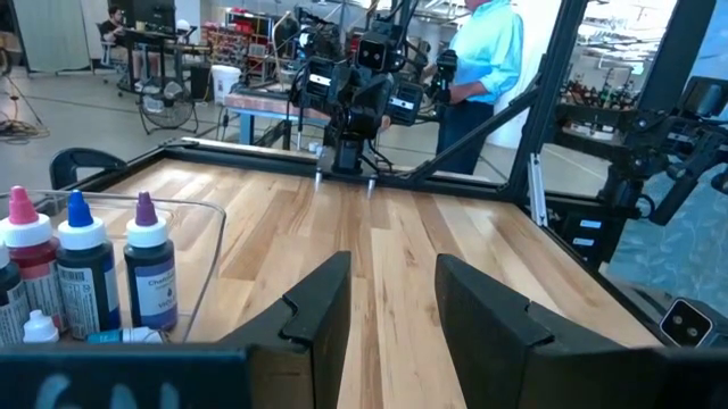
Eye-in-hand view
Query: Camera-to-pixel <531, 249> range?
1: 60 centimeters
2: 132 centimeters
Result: 1
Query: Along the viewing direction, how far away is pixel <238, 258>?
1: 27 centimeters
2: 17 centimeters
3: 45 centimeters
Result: 3
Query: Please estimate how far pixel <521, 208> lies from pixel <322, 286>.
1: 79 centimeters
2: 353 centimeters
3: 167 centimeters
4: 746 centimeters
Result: 1
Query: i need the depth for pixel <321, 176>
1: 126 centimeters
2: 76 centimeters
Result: 2
